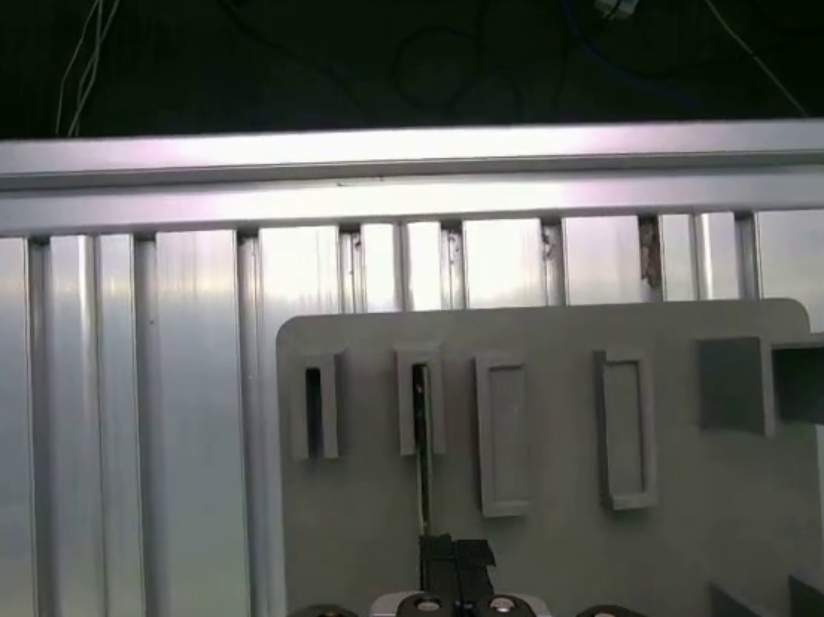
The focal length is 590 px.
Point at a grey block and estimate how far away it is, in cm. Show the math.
Position in the image: (499, 370)
Edge pixels: (501, 353), (506, 515)
Size in the image = √((506 − 501)² + (515 − 353)²) = 162 px
Real size ≈ 5.8 cm
Distance from the camera = focal length × real size ÷ size in the image = 590 × 5.8 ÷ 162 = 21.1 cm
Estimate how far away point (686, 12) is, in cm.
109.7
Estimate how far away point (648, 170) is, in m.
0.239
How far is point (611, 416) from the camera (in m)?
0.217
